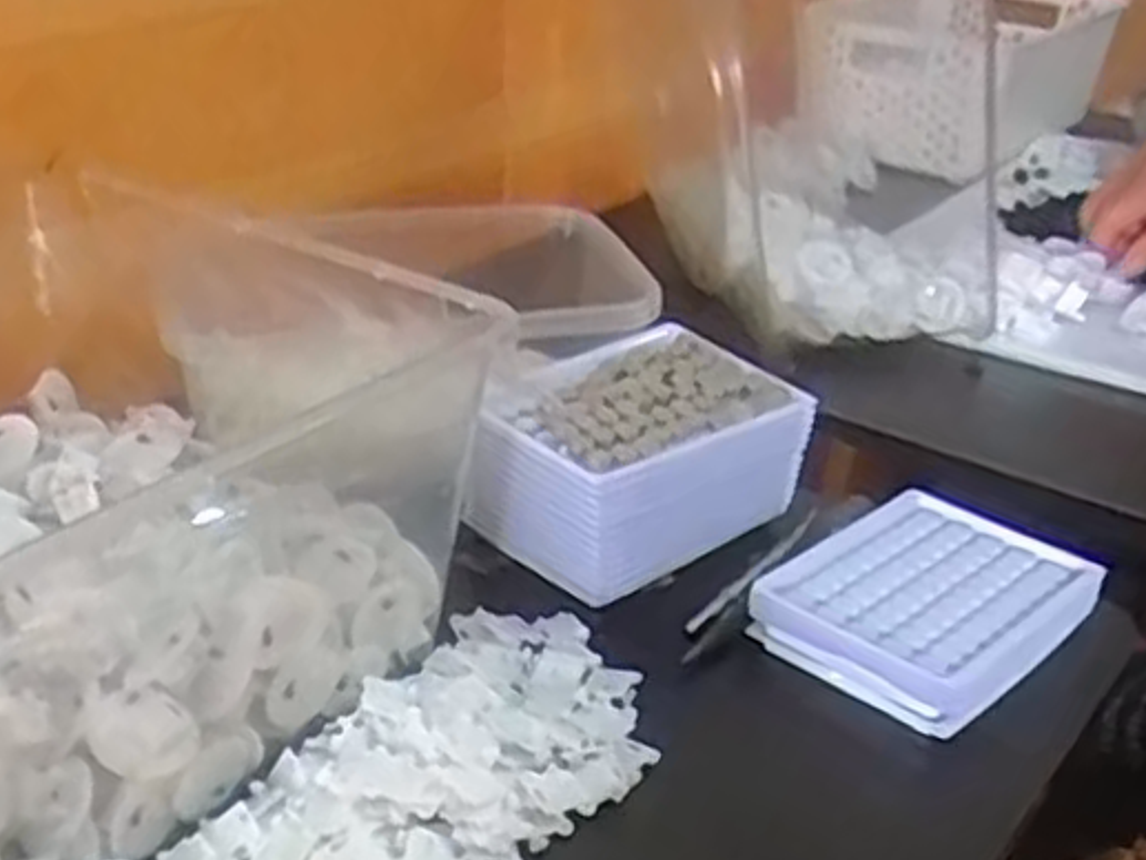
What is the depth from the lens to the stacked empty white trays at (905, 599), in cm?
56.0
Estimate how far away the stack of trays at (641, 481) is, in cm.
59.5
